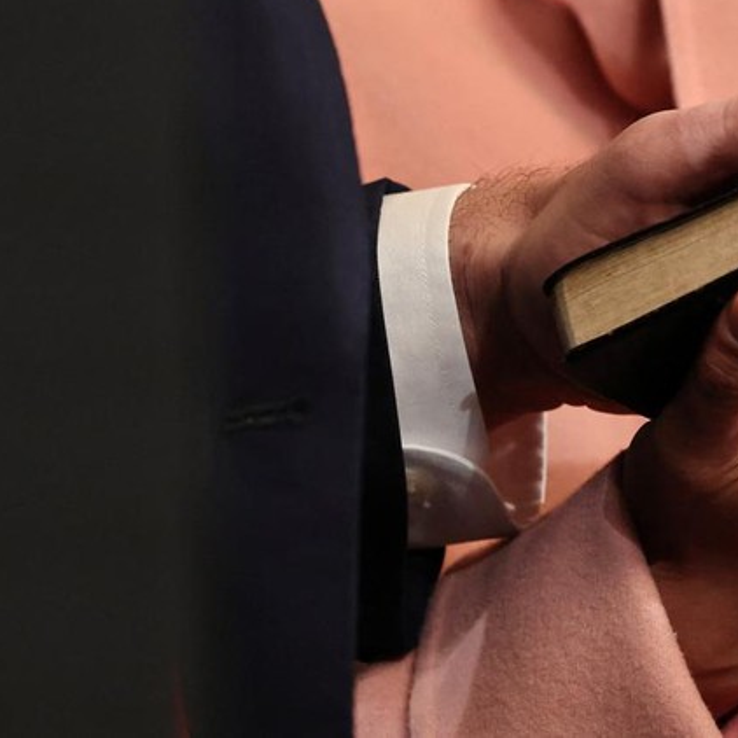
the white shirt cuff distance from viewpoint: 571mm.
